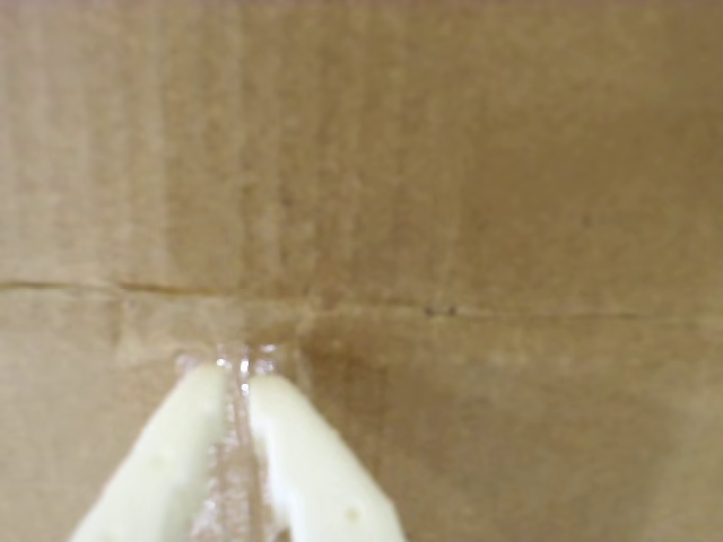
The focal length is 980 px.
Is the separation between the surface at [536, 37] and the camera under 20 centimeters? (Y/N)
Y

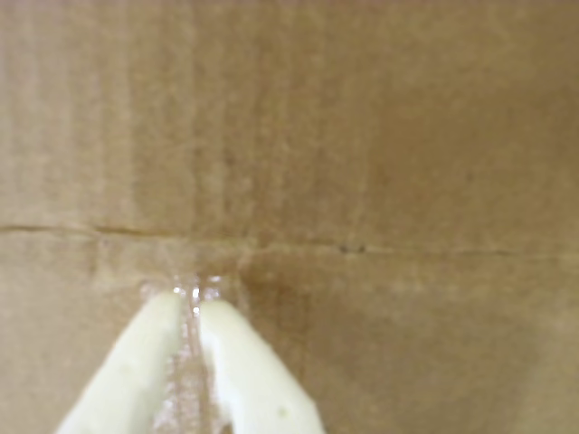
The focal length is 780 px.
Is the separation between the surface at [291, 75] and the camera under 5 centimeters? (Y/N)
N

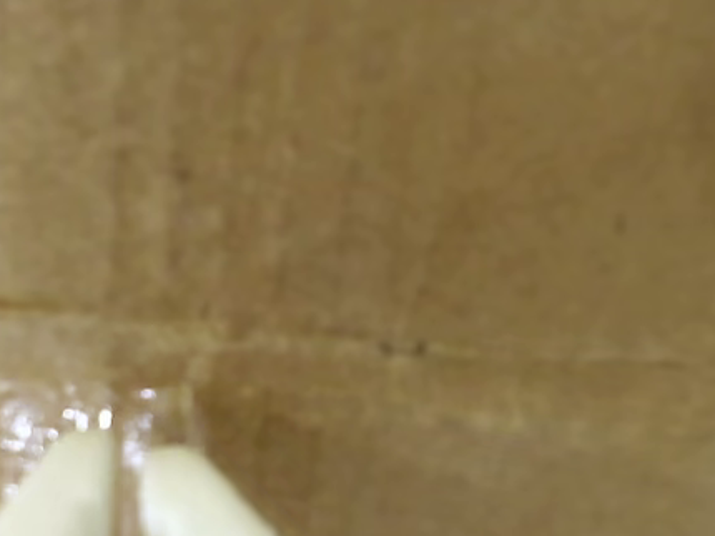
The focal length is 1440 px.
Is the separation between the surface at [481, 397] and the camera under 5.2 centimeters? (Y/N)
N

